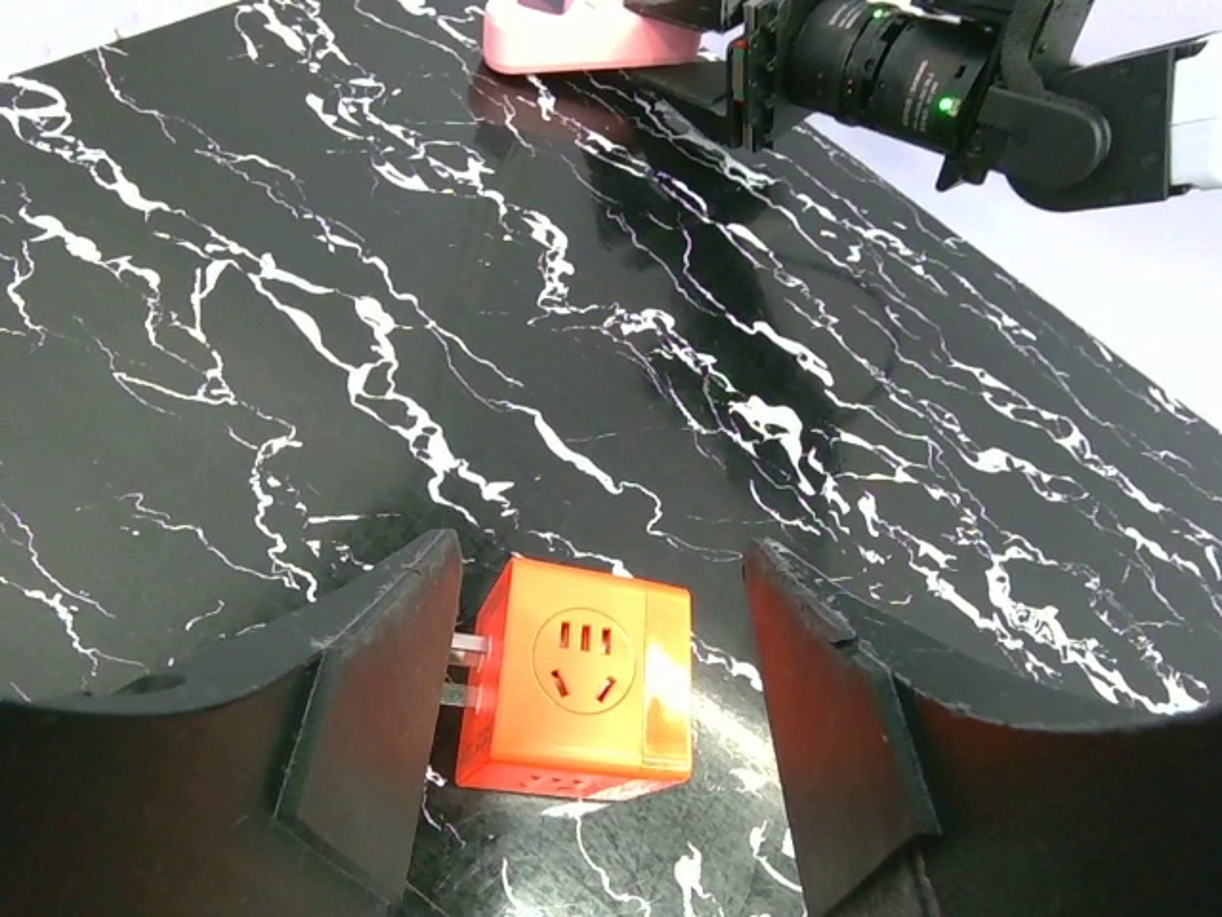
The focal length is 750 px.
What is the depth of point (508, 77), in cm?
43.3
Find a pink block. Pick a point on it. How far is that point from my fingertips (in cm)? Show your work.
Where the fingertips would meet: at (604, 562), depth ~ 14.9 cm
Pink block: at (596, 37), depth ~ 42.8 cm
Forward = object depth - fingertip depth = 42.8 - 14.9 = 27.9 cm
Right of the fingertips ~ -0.8 cm
Down from the fingertips ~ -26.7 cm
Total distance = sqrt(forward**2 + right**2 + down**2) = sqrt(27.9**2 + (-0.8)**2 + (-26.7)**2) = 38.6 cm
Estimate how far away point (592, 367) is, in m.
0.347
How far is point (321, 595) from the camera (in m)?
0.256
